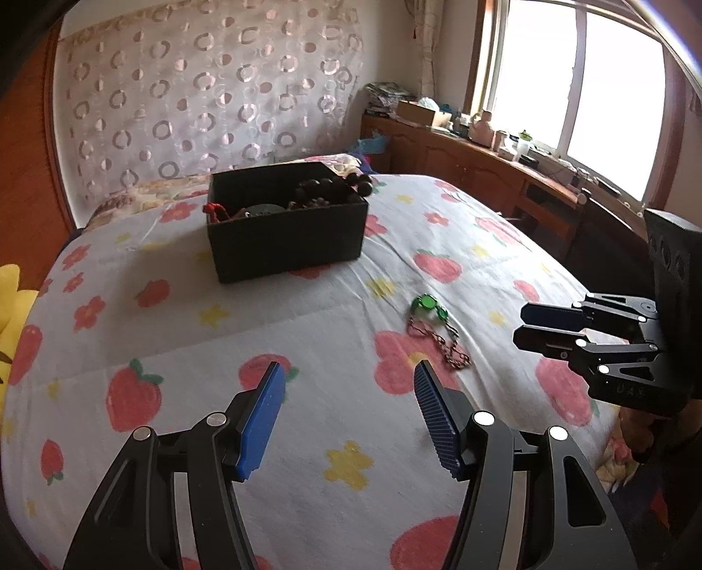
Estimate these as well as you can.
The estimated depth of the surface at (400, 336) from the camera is 18.6 centimeters.
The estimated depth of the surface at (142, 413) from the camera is 11.7 centimeters.
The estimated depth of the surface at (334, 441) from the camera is 12.9 centimeters.
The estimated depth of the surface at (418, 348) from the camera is 18.0 centimeters.
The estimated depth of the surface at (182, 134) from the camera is 137.3 centimeters.
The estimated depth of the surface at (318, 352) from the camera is 17.0 centimeters.
